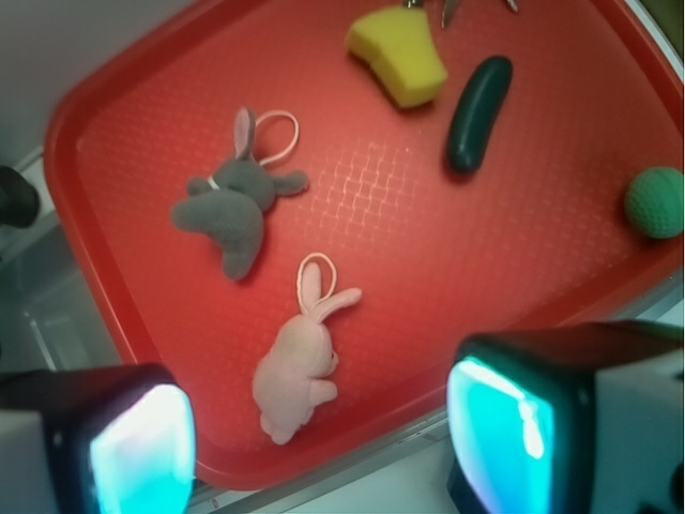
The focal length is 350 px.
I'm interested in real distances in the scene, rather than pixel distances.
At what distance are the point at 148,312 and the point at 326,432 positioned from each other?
0.137m

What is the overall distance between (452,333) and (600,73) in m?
0.188

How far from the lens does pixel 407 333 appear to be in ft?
0.683

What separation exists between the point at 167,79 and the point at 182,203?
119mm

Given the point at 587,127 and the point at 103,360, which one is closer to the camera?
the point at 587,127

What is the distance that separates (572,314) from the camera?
0.619ft

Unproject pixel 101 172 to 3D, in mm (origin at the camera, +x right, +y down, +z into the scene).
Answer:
(-156, -62, 238)

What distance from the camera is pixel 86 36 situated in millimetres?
206

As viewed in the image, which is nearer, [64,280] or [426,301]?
[426,301]

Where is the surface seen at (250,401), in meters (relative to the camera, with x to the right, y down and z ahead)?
(-0.046, 0.086, 0.217)

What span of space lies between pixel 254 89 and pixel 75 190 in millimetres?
142

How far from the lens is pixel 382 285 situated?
0.692ft

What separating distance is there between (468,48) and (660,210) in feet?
0.472

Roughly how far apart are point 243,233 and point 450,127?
130 mm

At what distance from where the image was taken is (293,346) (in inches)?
7.39

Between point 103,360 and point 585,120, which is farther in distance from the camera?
point 103,360

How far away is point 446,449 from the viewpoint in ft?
0.663

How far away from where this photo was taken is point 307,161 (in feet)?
0.719

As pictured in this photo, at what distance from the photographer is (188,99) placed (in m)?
0.231

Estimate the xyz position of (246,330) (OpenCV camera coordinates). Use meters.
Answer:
(-0.049, 0.042, 0.220)

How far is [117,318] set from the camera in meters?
0.217
